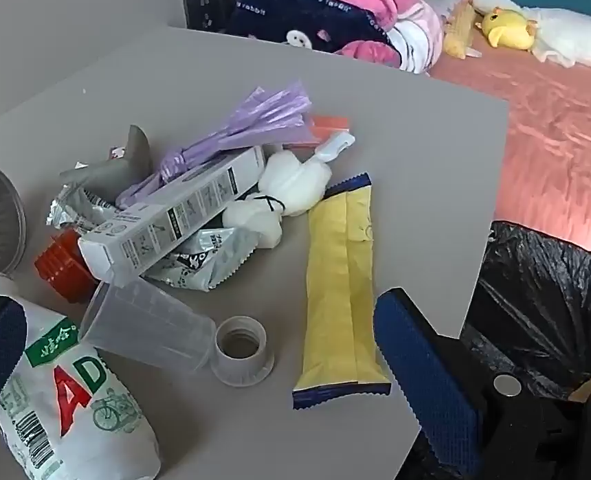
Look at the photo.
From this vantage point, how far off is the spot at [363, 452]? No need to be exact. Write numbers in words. eighteen centimetres
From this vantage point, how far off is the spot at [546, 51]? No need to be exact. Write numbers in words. one hundred eighteen centimetres
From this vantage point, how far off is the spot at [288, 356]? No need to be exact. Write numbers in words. twenty-one centimetres
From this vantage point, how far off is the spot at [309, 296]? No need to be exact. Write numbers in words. twenty-two centimetres
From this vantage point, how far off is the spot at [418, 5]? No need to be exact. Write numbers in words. eighty-one centimetres
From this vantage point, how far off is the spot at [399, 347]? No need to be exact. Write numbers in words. ten centimetres
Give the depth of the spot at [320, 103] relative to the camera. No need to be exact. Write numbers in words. thirty-eight centimetres
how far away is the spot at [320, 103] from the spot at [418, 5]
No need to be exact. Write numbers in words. sixty-three centimetres
